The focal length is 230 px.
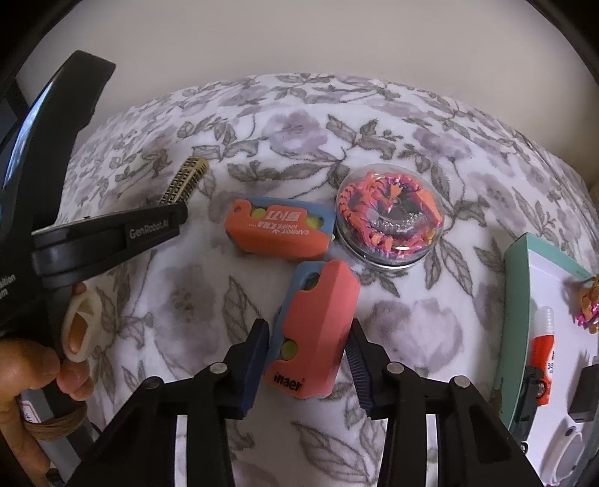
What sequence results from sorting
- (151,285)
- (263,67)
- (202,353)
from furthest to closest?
(263,67), (151,285), (202,353)

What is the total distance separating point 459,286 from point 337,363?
10.0cm

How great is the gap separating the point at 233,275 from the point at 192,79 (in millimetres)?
475

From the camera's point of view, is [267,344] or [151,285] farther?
[151,285]

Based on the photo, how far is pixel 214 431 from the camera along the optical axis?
48 mm

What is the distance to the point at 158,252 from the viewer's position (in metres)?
0.167

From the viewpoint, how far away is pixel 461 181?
0.536ft

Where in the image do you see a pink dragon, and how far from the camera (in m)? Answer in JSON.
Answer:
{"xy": [389, 221], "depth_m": 0.129}

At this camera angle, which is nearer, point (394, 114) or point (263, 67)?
point (394, 114)

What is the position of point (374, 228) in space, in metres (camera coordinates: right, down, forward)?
(0.041, -0.021, 0.129)

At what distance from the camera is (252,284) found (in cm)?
14.7

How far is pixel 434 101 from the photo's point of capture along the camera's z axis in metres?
0.227

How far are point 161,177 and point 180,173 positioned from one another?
50 mm

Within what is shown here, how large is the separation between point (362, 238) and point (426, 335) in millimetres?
72

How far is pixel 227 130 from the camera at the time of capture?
0.222m

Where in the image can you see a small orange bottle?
[543, 356]

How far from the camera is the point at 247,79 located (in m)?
0.295

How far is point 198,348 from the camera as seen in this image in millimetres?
133

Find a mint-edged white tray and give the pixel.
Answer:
[519, 270]

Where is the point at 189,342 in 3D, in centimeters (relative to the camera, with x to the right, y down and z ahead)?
(-7.6, 5.3, 13.5)
